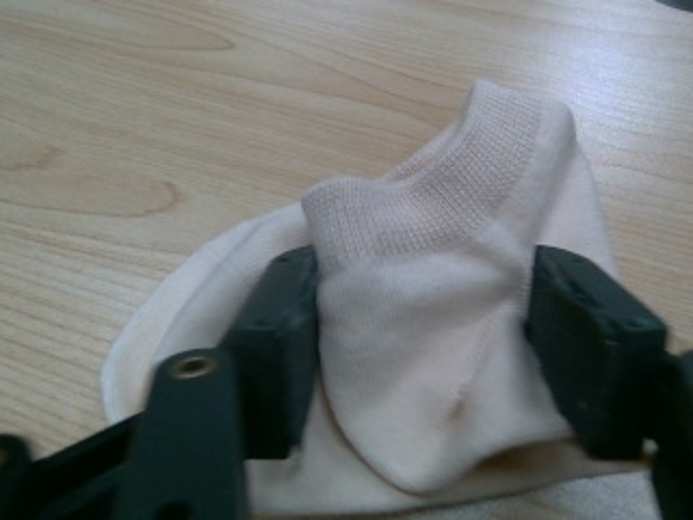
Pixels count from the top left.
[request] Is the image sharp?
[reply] Slightly soft and grainy
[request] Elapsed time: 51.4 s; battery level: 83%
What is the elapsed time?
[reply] The elapsed time is 51.4 s.
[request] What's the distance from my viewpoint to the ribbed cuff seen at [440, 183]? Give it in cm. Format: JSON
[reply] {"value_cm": 8.7}
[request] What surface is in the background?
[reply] Light wood-grain surface
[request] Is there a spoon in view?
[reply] No, there is no spoon in view.
